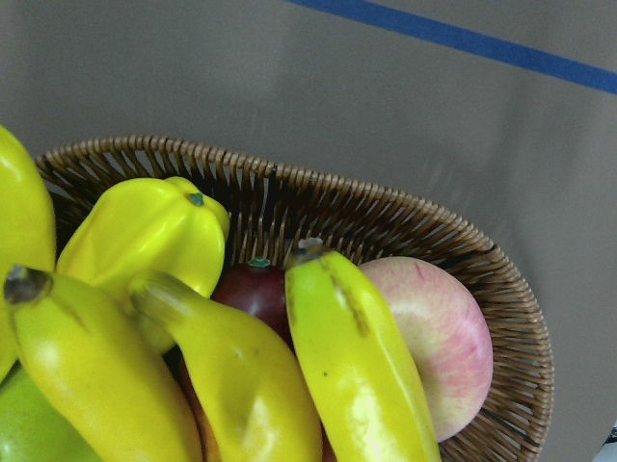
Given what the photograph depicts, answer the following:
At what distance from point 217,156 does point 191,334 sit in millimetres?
78

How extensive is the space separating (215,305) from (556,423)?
235 mm

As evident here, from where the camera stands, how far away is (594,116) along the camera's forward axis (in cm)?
23.3

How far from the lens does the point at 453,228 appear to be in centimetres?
20.3

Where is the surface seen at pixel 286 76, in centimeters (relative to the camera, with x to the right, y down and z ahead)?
(-1.1, -7.9, 23.0)

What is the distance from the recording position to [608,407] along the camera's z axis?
0.27m

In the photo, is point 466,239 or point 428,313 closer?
point 428,313

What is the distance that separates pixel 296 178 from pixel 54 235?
0.11m

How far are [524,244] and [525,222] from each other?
0.50 inches

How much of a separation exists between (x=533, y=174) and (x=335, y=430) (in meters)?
0.17

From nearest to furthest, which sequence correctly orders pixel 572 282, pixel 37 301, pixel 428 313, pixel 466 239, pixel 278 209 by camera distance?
1. pixel 37 301
2. pixel 428 313
3. pixel 466 239
4. pixel 278 209
5. pixel 572 282

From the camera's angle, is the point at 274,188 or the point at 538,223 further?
the point at 538,223

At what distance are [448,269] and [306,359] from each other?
11.2 centimetres

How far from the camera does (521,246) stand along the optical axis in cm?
24.9

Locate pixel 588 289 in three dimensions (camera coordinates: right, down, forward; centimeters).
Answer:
(16.0, 3.4, 25.4)

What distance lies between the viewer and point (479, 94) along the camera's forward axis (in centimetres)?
23.1

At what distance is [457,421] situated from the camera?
0.18m

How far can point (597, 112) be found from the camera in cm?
23.3

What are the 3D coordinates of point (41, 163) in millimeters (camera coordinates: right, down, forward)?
(-119, -30, 198)

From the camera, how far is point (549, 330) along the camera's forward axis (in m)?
0.26

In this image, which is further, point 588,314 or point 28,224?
point 588,314

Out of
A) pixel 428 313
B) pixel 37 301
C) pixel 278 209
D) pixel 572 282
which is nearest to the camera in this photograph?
pixel 37 301

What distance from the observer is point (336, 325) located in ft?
0.47
